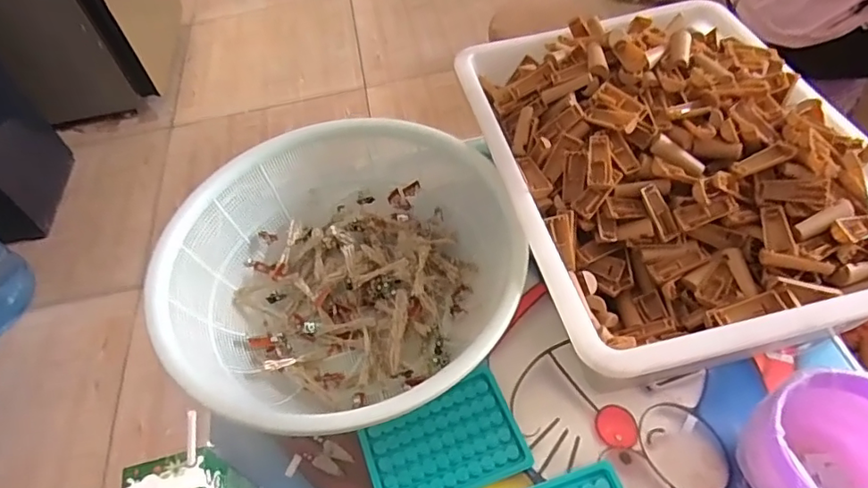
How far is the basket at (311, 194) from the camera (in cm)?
51.8
